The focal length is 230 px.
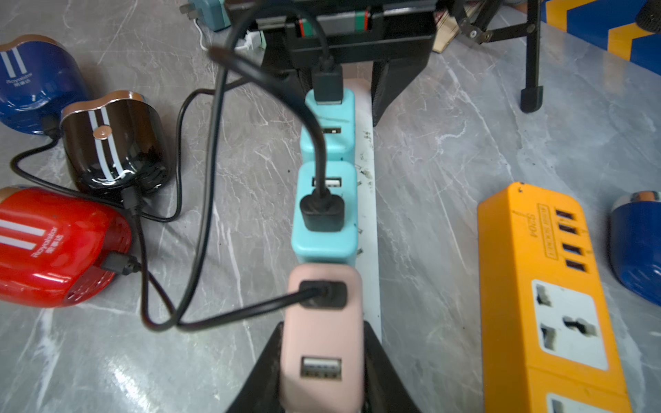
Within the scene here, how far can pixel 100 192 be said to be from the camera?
14.2cm

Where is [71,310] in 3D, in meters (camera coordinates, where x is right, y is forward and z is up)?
(-0.146, 0.134, -0.059)

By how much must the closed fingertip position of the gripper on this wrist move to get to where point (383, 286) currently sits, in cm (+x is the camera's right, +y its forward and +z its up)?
(3.9, 5.6, -0.1)

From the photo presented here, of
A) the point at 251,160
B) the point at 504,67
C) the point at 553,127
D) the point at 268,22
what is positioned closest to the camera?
the point at 268,22

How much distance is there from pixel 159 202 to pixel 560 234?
263 mm

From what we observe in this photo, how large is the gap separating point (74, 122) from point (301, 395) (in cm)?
19.8

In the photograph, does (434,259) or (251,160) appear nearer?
(434,259)

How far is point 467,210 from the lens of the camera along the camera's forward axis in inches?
7.05

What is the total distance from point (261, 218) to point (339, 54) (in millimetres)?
107

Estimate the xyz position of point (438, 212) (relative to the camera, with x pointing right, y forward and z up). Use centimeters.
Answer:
(8.8, 17.7, -0.7)

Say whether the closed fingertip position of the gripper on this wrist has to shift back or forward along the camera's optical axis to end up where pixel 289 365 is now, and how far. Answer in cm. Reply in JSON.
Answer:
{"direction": "back", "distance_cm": 2.6}

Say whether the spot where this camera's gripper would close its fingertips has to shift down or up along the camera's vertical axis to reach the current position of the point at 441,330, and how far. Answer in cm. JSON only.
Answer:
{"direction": "down", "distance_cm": 2.4}

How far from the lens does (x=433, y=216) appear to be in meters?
0.175

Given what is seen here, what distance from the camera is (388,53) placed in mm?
111

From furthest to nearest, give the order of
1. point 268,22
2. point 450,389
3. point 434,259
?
point 434,259, point 450,389, point 268,22

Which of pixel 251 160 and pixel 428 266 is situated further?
pixel 251 160

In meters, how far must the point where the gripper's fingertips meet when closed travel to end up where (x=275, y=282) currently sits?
0.061

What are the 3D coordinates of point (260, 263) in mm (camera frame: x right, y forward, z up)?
(-41, 152, -37)

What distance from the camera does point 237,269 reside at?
0.149 metres

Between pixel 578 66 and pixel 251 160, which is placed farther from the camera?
pixel 578 66

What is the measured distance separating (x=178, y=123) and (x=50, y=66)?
0.298 feet

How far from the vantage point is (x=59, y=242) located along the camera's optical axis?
0.383 ft

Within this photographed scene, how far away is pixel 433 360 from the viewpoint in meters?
0.136

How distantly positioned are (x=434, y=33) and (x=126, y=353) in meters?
0.220

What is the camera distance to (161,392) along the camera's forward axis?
0.122 meters

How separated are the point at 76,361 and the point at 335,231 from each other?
15.9cm

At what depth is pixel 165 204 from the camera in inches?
6.43
